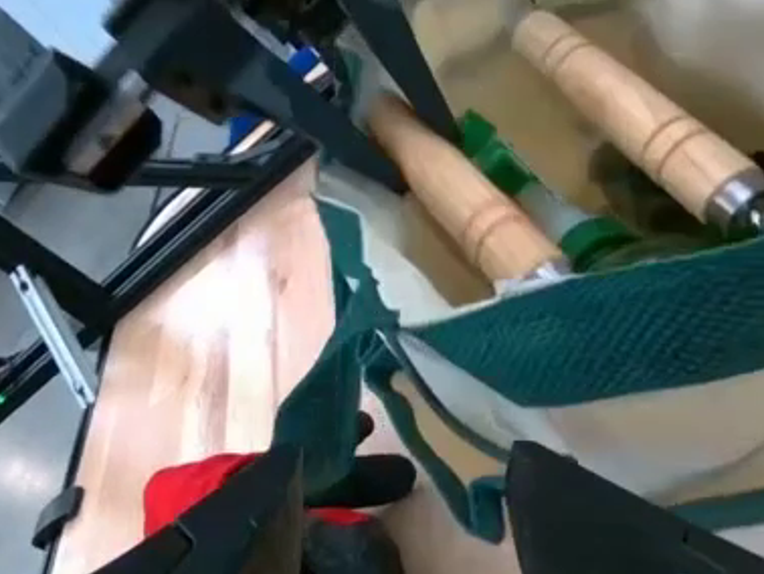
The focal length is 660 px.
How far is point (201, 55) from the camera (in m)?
0.183
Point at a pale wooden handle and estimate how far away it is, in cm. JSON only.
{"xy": [674, 148], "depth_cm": 15.9}
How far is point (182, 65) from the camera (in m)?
0.183
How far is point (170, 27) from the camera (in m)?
0.180
